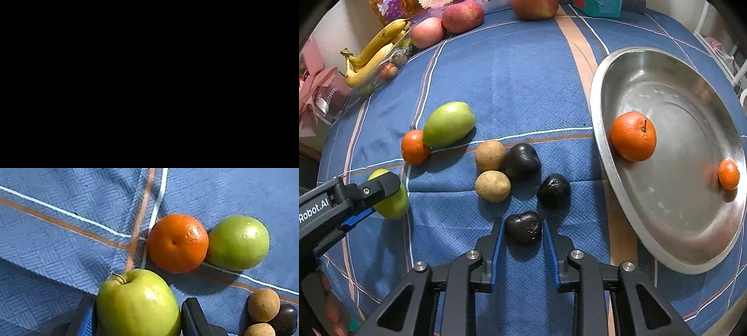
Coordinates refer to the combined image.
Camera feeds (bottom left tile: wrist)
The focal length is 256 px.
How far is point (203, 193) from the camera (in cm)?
18.6
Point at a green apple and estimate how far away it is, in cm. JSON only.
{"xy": [138, 317], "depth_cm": 10.2}
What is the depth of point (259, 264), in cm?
18.9
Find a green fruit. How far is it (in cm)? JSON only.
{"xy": [239, 243], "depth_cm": 14.9}
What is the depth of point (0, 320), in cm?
12.8
